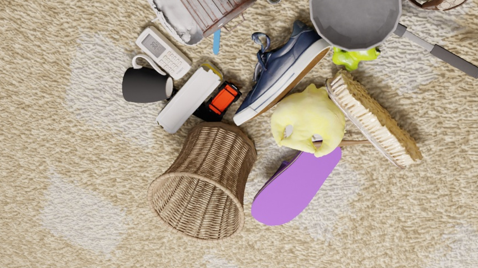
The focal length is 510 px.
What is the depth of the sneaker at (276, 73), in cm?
110.9
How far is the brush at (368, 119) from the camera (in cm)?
109.9
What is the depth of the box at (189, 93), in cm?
120.5
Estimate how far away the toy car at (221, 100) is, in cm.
118.8
